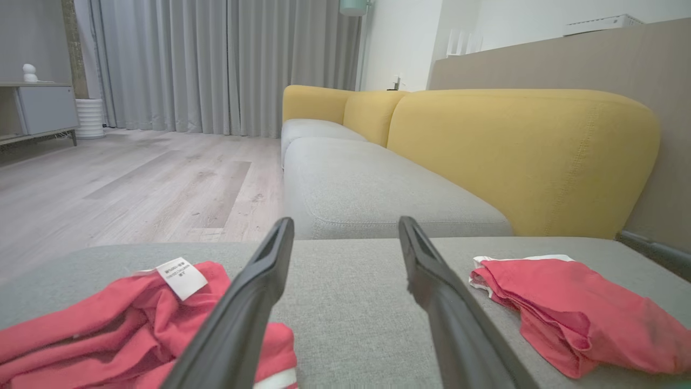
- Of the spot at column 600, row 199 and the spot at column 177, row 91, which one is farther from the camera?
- the spot at column 177, row 91
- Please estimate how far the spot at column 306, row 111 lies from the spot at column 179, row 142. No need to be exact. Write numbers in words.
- one hundred thirty centimetres
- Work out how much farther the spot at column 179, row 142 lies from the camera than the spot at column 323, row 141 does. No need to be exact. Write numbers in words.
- one hundred twenty-two centimetres
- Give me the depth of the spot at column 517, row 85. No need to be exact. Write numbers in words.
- one hundred ten centimetres
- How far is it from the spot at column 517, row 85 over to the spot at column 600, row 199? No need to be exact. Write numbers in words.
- sixty-nine centimetres
